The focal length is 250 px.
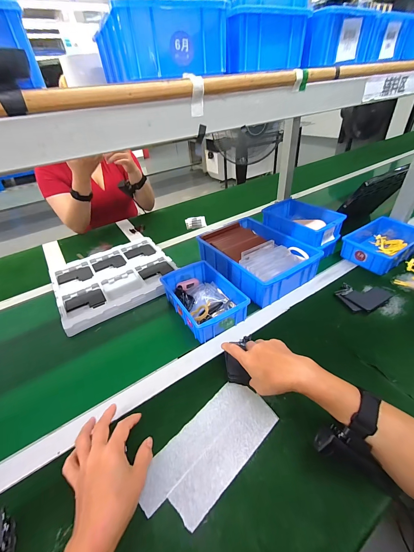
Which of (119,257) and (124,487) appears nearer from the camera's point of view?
(124,487)

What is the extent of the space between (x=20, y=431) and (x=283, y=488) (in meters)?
0.495

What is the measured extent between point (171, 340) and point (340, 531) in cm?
45.7

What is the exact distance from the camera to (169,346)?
2.115ft

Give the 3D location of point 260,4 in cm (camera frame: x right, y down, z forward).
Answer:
(6.5, -33.0, 30.0)

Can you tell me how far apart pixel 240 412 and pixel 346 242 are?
0.545 m

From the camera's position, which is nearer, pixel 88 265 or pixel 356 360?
pixel 356 360

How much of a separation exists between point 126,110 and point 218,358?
1.360 ft

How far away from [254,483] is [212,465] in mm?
59

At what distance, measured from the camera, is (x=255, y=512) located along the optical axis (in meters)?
0.306

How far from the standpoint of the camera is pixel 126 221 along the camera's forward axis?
102.6cm

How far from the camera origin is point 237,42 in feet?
1.030

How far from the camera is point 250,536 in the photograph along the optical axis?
0.951ft

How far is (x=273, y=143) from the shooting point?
153.9 centimetres

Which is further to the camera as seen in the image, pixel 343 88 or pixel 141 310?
pixel 141 310

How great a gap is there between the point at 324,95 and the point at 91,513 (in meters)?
0.628

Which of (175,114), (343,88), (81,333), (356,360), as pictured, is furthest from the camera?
(81,333)

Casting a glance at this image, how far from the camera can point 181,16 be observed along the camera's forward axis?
0.855 feet

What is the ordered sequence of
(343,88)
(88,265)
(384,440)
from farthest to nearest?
(88,265) > (343,88) > (384,440)

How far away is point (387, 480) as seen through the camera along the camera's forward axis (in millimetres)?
312

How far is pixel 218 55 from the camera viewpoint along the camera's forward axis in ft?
0.961

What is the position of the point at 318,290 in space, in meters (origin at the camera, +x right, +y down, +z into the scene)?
(0.285, 0.037, 0.631)

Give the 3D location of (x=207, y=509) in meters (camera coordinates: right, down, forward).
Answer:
(0.000, 0.297, 0.312)
